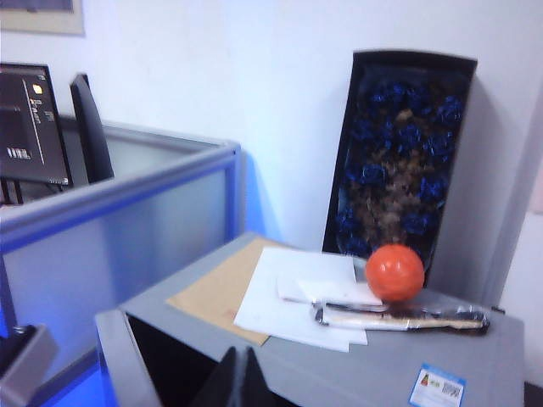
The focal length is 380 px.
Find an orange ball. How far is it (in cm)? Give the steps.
Location: (394, 272)
Edges: (391, 244), (398, 301)
Size in the image = √((398 − 391)² + (301 − 244)²) = 57 px
Real size ≈ 7.4 cm
Distance = focal length × real size ÷ size in the image = 380 × 7.4 ÷ 57 = 49.3 cm
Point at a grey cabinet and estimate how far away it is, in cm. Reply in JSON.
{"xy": [476, 360], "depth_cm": 43.8}
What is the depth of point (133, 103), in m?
1.141
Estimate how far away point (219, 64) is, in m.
0.973
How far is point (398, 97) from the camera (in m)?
0.760
